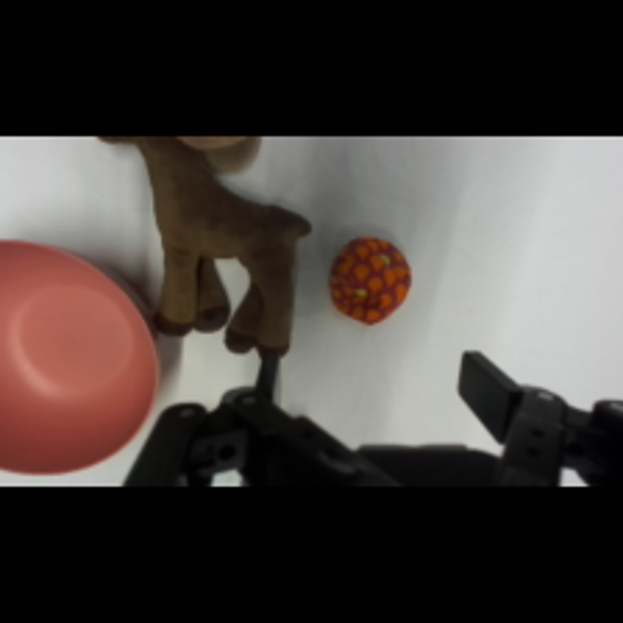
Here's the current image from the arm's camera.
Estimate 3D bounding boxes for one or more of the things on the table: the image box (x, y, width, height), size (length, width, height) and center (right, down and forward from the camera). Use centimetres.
1. brown plush toy: [100, 136, 212, 220], [16.4, 12.2, 5.3], [-6.5, -4.6, 26.0] cm
2. orange patterned ball: [331, 239, 81, 86], [6.4, 5.7, 5.4], [4.2, -2.7, 27.3] cm

